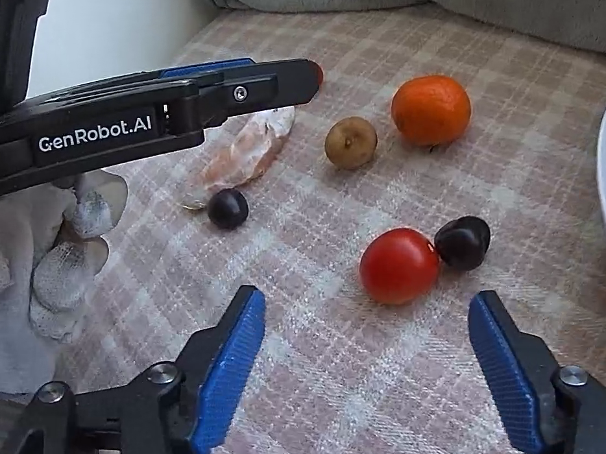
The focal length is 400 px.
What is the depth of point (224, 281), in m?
0.201
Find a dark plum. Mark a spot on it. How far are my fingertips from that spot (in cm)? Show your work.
Where the fingertips would meet: at (366, 303), depth ≈ 12.9 cm
Dark plum: at (462, 243), depth ≈ 15.9 cm
Forward = object depth − fingertip depth = 15.9 − 12.9 = 3.0 cm
Right of the fingertips ≈ 3.9 cm
Down from the fingertips ≈ -1.6 cm
Distance = √(forward² + right² + down²) = √(3.0² + 3.9² + (-1.6)²) = 5.2 cm
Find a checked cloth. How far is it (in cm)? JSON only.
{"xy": [394, 432], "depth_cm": 13.9}
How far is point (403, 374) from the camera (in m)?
0.152
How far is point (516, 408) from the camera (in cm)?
7.4
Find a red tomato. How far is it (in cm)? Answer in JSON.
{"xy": [399, 266], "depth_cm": 15.5}
